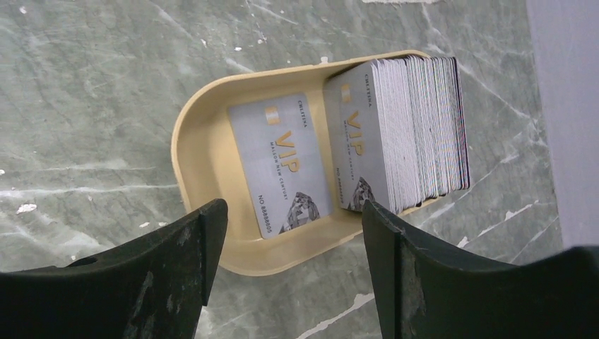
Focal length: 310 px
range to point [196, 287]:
11 cm
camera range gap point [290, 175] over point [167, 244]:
11 cm
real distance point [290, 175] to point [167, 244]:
12 cm
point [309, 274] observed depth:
22 cm
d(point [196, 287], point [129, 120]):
11 cm
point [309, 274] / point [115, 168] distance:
14 cm
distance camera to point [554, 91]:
33 cm
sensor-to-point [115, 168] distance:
16 cm
